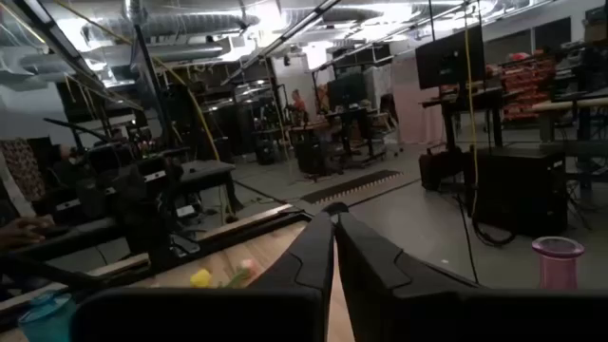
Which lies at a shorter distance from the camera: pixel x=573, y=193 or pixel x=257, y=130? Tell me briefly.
Pixel x=573, y=193, it seems.

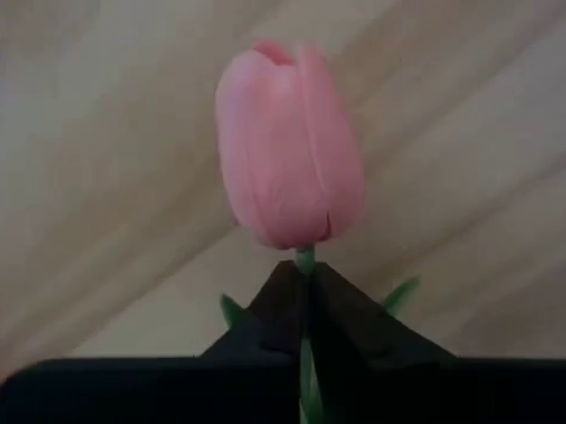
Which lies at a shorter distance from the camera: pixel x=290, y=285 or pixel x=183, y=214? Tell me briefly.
Pixel x=290, y=285, it seems.

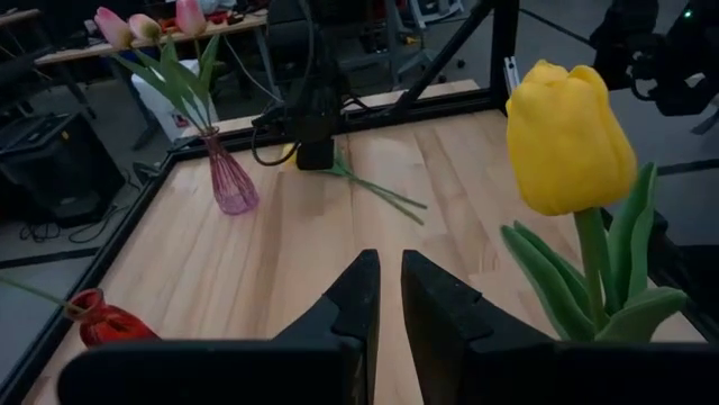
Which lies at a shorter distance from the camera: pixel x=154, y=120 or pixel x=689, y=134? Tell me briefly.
Pixel x=689, y=134, it seems.

